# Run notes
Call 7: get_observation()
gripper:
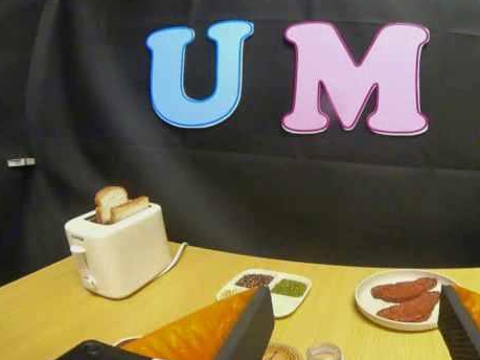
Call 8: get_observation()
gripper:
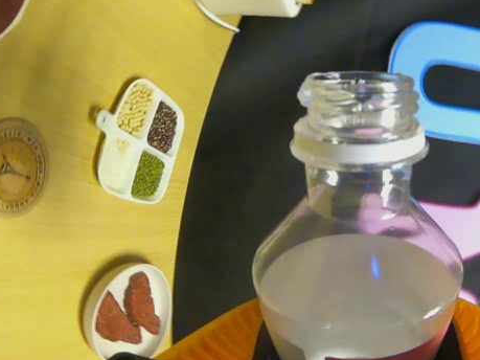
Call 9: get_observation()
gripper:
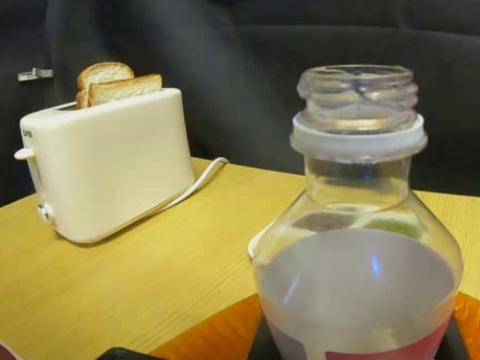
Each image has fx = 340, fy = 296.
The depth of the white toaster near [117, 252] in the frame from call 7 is 61.7 cm.
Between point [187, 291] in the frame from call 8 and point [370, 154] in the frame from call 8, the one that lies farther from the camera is point [187, 291] in the frame from call 8.
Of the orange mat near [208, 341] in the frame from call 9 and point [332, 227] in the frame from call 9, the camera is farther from the orange mat near [208, 341] in the frame from call 9.
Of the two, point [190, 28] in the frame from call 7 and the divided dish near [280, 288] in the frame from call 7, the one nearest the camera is the divided dish near [280, 288] in the frame from call 7.
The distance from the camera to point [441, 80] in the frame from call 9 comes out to 42.0 cm.
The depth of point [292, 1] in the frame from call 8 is 43.2 cm.
